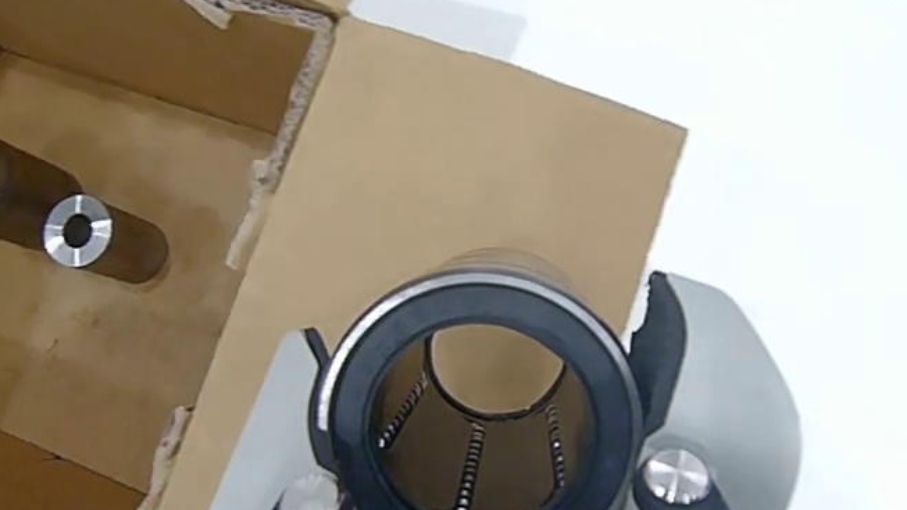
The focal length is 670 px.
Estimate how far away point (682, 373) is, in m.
0.092
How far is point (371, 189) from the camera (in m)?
0.211
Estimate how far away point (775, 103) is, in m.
0.360
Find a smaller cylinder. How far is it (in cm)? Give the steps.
Position in the image: (120, 245)
Edges: (97, 273), (114, 207)
Size in pixels = √((114 - 97)² + (273 - 207)²) = 68 px
Real size ≈ 3.5 cm
Distance = focal length × real size / size in pixels = 670 × 3.5 / 68 = 34.5 cm
